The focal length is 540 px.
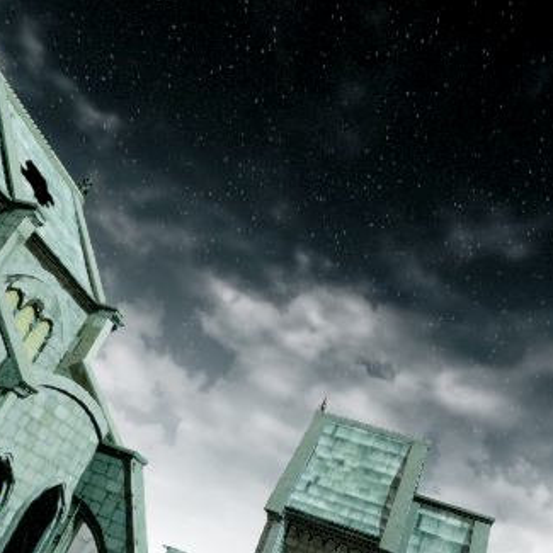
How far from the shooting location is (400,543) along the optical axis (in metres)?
20.8

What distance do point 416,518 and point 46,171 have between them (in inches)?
850

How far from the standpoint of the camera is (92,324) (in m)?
22.3

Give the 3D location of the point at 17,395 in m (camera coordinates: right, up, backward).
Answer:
(-6.72, -3.23, -14.27)

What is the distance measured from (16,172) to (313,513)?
53.9ft

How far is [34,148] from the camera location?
79.2 ft

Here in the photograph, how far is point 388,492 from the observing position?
2170cm

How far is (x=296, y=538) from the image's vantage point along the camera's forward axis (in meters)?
20.7

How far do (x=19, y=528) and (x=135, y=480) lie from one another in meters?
4.15

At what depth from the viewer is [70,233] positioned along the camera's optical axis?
24.0 metres

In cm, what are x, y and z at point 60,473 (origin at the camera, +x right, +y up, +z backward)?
(-698, -651, -1722)

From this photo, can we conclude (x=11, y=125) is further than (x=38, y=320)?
Yes

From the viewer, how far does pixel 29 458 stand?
15902mm

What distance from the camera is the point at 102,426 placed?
18732 millimetres

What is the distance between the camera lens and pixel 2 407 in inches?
546

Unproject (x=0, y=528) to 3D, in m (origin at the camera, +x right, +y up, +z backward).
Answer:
(-7.97, -7.38, -15.21)

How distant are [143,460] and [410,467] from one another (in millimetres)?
11478

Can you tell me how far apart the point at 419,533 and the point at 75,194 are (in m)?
22.1

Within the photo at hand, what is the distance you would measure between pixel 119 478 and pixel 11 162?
1116 cm
